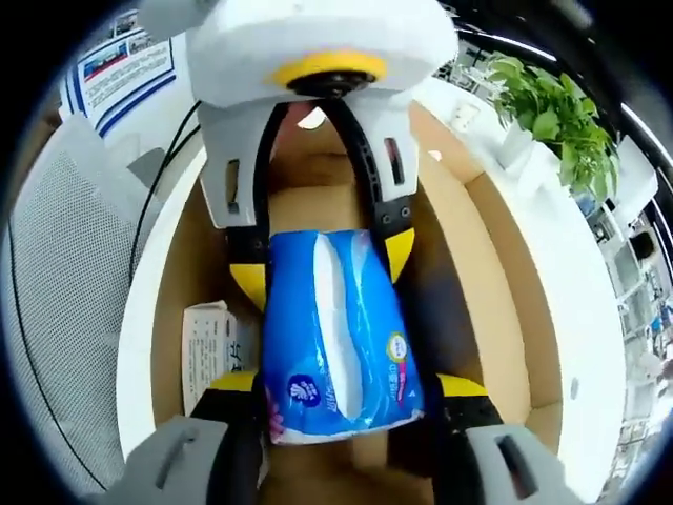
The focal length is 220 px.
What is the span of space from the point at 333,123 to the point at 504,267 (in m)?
0.225

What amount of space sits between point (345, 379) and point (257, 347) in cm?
7.9

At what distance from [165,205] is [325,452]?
31.7 cm

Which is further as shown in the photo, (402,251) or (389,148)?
(402,251)

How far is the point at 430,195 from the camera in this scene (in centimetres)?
13.7

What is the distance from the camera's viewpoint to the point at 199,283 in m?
0.122

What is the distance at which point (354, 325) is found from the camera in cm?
11.5

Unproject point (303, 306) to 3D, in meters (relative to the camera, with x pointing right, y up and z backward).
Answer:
(-0.023, -0.019, -0.115)

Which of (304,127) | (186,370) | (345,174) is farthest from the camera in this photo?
(345,174)

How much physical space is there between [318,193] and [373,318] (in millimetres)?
167

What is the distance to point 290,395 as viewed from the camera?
0.319 feet

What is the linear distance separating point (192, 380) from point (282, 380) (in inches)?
1.95

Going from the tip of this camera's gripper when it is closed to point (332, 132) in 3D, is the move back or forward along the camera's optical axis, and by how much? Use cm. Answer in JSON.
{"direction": "forward", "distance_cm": 5.1}

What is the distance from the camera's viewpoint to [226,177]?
8.5 centimetres

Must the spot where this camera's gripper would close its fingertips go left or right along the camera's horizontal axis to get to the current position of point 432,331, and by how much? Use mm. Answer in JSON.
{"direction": "right", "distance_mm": 41}

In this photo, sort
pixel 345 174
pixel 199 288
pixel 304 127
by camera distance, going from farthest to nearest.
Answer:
pixel 345 174 → pixel 304 127 → pixel 199 288

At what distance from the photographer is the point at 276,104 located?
69 mm

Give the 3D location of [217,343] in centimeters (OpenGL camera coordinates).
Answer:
(-6.7, -3.8, -9.7)

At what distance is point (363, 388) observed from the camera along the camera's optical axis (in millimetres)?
101

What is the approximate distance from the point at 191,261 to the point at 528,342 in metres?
0.300

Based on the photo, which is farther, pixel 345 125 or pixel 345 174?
pixel 345 174

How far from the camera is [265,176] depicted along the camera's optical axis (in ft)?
0.319

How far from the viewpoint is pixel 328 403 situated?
3.75 inches

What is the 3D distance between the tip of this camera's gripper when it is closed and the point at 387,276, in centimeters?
5.5

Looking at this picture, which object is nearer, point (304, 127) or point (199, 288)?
point (199, 288)

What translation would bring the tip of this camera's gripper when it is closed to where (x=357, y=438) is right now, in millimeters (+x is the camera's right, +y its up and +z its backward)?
(-3, -70, -4)

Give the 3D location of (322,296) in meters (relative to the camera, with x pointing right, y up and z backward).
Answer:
(-0.013, -0.014, -0.119)
